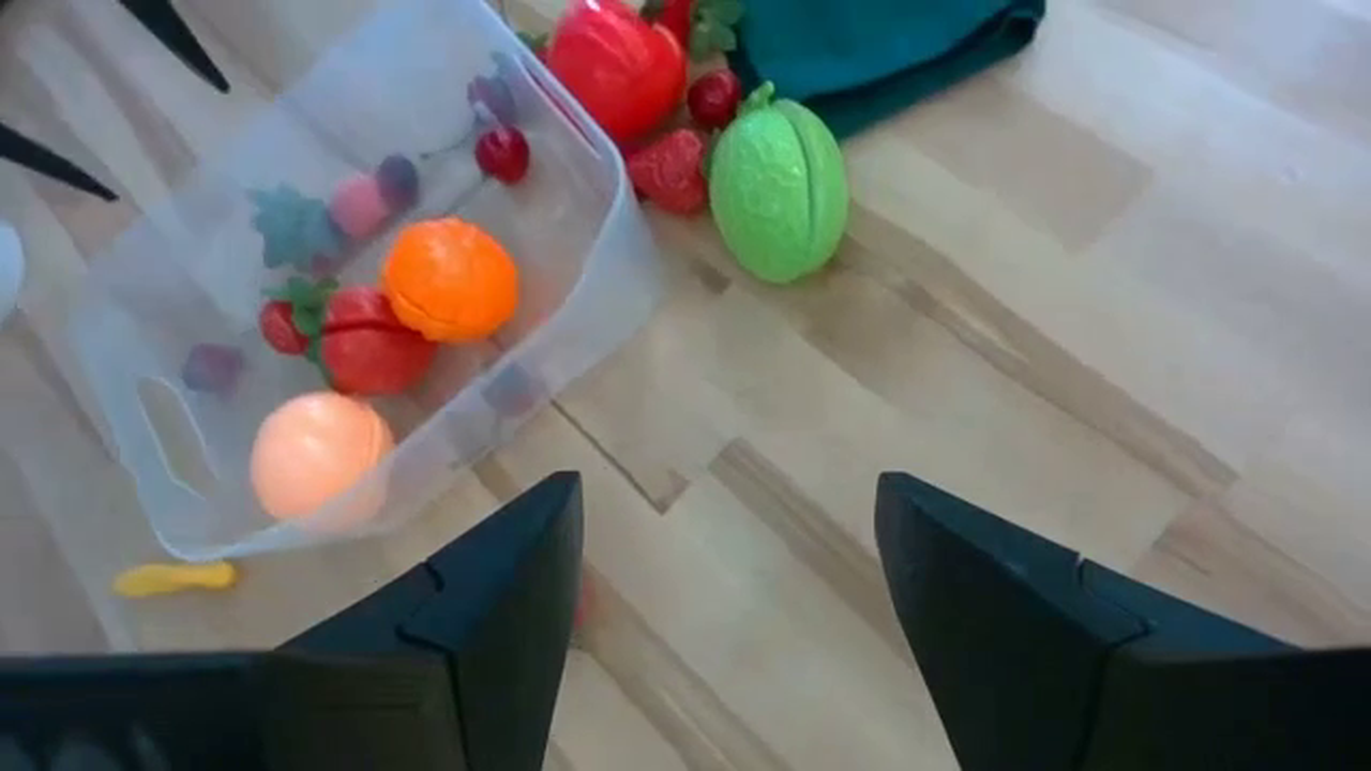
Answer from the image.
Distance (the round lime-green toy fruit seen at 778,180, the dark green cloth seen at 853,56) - 8.3cm.
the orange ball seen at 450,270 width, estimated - 5.0cm.
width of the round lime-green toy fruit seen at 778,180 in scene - 5.8cm.
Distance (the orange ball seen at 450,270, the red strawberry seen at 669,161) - 9.5cm.
